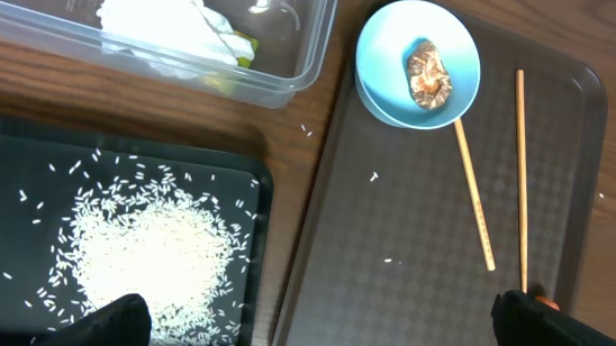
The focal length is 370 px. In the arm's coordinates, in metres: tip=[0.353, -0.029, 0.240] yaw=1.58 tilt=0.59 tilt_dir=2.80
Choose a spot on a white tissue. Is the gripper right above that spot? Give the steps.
White tissue: at (161, 17)
Going straight down, the gripper lands at: (262, 243)
Offset right in the image ≈ -0.085 m
Offset up in the image ≈ 0.180 m
Image right, in the arm's axes = (cos(yaw), sin(yaw)) = (cos(1.58), sin(1.58)) = (-0.009, 1.000)
Image up, in the arm's axes = (-sin(yaw), cos(yaw)) = (-1.000, -0.009)
Move = offset right × image right + offset up × image up = -0.085 × (-0.009, 1.000) + 0.180 × (-1.000, -0.009) = (-0.179, -0.087) m
Target = tip + move = (0.353, -0.029) + (-0.179, -0.087) = (0.174, -0.116) m
Length of the move = √((-0.179)² + (-0.087)²) = 0.199 m
Lined up (within 0.02 m)? 0.199 ≥ 0.02, so no
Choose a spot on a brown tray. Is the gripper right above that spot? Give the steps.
Brown tray: at (386, 322)
Going straight down, the gripper lands at: (262, 243)
Offset right in the image ≈ 0.119 m
Offset up in the image ≈ -0.077 m
Image right, in the arm's axes = (cos(yaw), sin(yaw)) = (cos(1.58), sin(1.58)) = (-0.009, 1.000)
Image up, in the arm's axes = (-sin(yaw), cos(yaw)) = (-1.000, -0.009)
Move = offset right × image right + offset up × image up = 0.119 × (-0.009, 1.000) + (-0.077) × (-1.000, -0.009) = (0.076, 0.120) m
Target = tip + move = (0.353, -0.029) + (0.076, 0.120) = (0.429, 0.091) m
Length of the move = √(0.076² + 0.120²) = 0.142 m
Lined up (within 0.02 m)? 0.142 ≥ 0.02, so no
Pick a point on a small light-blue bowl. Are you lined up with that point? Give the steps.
Small light-blue bowl: at (411, 20)
Going straight down, the gripper lands at: (262, 243)
Offset right in the image ≈ 0.141 m
Offset up in the image ≈ 0.219 m
Image right, in the arm's axes = (cos(yaw), sin(yaw)) = (cos(1.58), sin(1.58)) = (-0.009, 1.000)
Image up, in the arm's axes = (-sin(yaw), cos(yaw)) = (-1.000, -0.009)
Move = offset right × image right + offset up × image up = 0.141 × (-0.009, 1.000) + 0.219 × (-1.000, -0.009) = (-0.220, 0.139) m
Target = tip + move = (0.353, -0.029) + (-0.220, 0.139) = (0.133, 0.110) m
Length of the move = √((-0.220)² + 0.139²) = 0.260 m
Lined up (within 0.02 m)? 0.260 ≥ 0.02, so no
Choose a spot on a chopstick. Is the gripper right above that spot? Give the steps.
Chopstick: at (481, 221)
Going straight down, the gripper lands at: (262, 243)
Offset right in the image ≈ 0.225 m
Offset up in the image ≈ 0.021 m
Image right, in the arm's axes = (cos(yaw), sin(yaw)) = (cos(1.58), sin(1.58)) = (-0.009, 1.000)
Image up, in the arm's axes = (-sin(yaw), cos(yaw)) = (-1.000, -0.009)
Move = offset right × image right + offset up × image up = 0.225 × (-0.009, 1.000) + 0.021 × (-1.000, -0.009) = (-0.023, 0.225) m
Target = tip + move = (0.353, -0.029) + (-0.023, 0.225) = (0.330, 0.196) m
Length of the move = √((-0.023)² + 0.225²) = 0.226 m
Lined up (within 0.02 m)? 0.226 ≥ 0.02, so no
